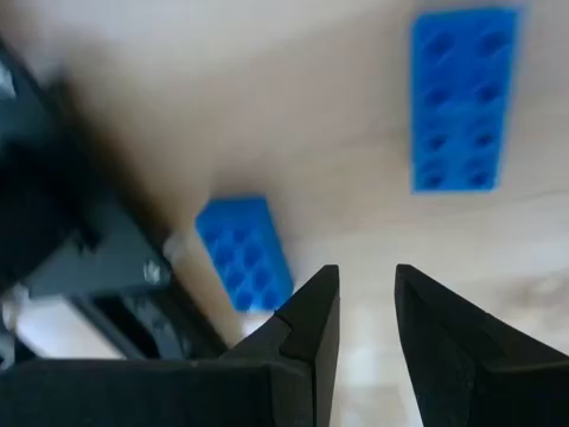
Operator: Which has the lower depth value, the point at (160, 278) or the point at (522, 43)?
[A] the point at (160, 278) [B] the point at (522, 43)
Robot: B
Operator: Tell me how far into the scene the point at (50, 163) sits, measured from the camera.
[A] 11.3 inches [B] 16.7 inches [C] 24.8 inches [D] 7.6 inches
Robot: D
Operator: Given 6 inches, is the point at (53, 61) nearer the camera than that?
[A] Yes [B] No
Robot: B
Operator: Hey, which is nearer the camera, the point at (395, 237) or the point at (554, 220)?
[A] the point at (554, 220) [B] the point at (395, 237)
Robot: A
